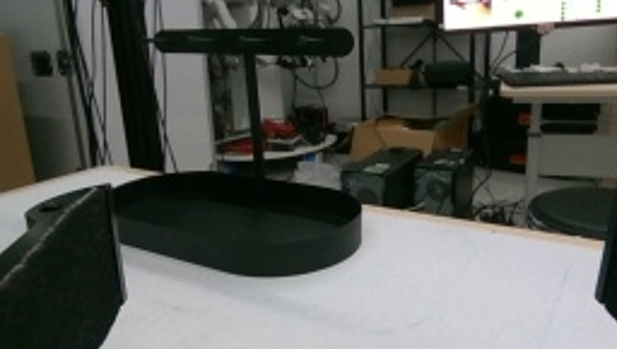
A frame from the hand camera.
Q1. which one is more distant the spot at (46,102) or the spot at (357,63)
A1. the spot at (357,63)

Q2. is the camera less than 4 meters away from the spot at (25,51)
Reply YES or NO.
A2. YES

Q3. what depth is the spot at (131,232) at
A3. about 0.49 meters

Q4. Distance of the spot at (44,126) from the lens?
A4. about 2.18 meters

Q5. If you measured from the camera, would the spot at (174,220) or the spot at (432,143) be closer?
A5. the spot at (174,220)

